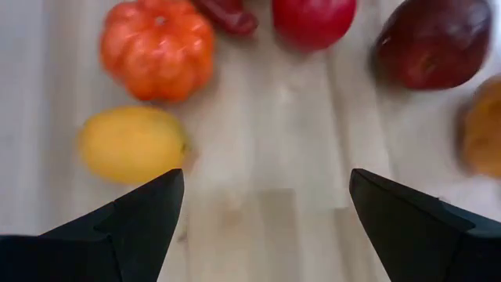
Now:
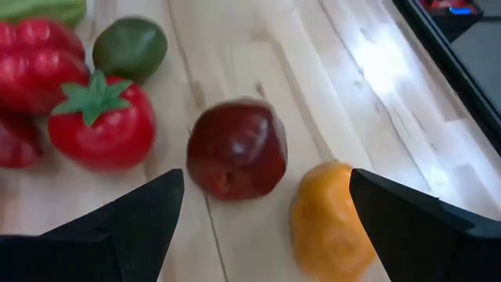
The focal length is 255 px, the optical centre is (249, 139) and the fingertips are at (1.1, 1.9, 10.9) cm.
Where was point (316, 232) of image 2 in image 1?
out of view
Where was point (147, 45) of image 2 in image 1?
out of view
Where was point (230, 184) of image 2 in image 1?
[424, 71]
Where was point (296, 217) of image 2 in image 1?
[479, 116]
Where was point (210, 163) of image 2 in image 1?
[415, 46]
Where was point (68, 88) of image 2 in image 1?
out of view
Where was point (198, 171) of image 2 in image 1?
[390, 57]
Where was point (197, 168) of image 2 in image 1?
[392, 54]
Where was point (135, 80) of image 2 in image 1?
out of view
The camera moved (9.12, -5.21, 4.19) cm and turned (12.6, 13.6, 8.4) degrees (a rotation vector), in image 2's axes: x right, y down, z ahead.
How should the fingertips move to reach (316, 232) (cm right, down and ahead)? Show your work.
In image 1: out of view, so can't triangulate
Depth ≈ 17.4 cm
Right of the camera = (x - centre x) * depth / focal length = (316 - 249) * 17.4 / 255 = 4.6 cm
Down from the camera = (y - centre y) * depth / focal length = (232 - 139) * 17.4 / 255 = 6.3 cm
Offset = (right, down, depth) - fingertips = (4.6, 6.3, 17.4) - (1.1, 1.9, 10.9) = (3.5, 4.4, 6.5) cm
Between the fingers? no
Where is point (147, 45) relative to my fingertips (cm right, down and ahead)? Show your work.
In image 1: out of view, so can't triangulate
Depth ≈ 21.8 cm
Right of the camera = (x - centre x) * depth / focal length = (147 - 249) * 21.8 / 255 = -8.7 cm
Down from the camera = (y - centre y) * depth / focal length = (45 - 139) * 21.8 / 255 = -8.0 cm
Offset = (right, down, depth) - fingertips = (-8.7, -8.0, 21.8) - (1.1, 1.9, 10.9) = (-9.8, -9.9, 10.9) cm
Between the fingers? no
